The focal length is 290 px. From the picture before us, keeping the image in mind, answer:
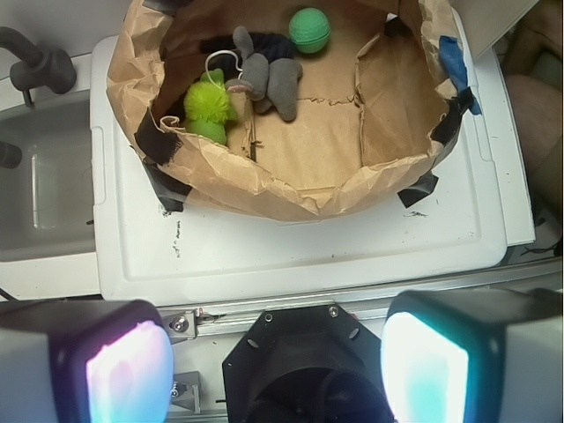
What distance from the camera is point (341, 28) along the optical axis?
290mm

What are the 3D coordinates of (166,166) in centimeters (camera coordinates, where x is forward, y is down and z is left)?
(17.6, -3.0, 6.1)

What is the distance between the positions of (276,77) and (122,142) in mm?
162

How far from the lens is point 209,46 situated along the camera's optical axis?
276mm

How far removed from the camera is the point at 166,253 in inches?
10.76

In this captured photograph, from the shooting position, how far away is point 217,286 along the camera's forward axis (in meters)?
0.270

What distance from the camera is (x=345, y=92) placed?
11.51 inches

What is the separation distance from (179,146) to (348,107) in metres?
0.194

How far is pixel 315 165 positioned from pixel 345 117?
59 mm

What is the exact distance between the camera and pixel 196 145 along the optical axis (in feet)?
0.541

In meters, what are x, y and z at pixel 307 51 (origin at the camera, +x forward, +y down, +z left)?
(0.288, -0.166, -0.040)

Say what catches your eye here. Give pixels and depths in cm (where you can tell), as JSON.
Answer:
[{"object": "grey sink", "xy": [43, 194]}, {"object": "green animal", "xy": [209, 107], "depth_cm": 24.5}, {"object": "bag", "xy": [291, 198]}, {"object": "white lid", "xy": [307, 256]}]

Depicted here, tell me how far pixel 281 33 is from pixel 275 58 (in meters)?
0.033

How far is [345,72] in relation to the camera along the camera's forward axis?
29.4 cm

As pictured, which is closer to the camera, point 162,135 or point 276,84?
point 162,135

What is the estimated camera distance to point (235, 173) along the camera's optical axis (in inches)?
6.45
